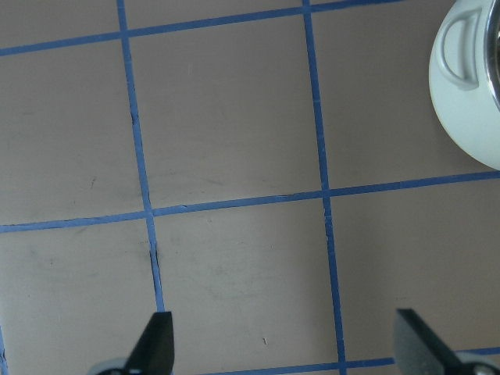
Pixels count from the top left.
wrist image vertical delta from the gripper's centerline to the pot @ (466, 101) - up 124 millimetres
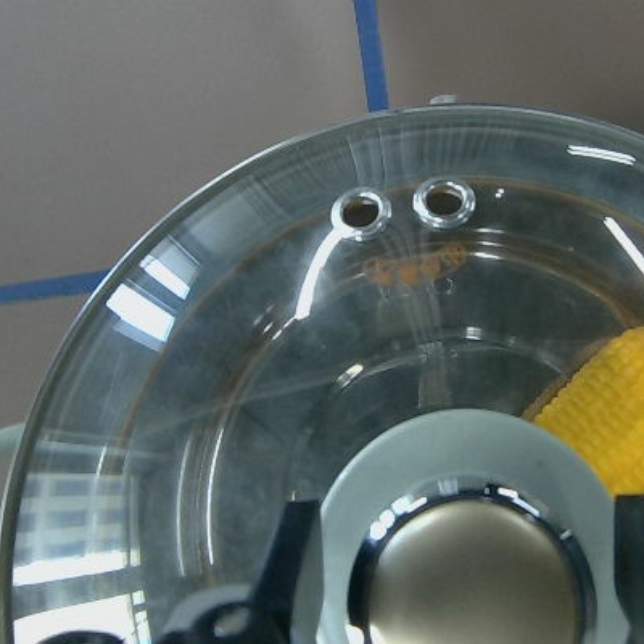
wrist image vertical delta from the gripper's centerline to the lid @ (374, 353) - up 15 millimetres
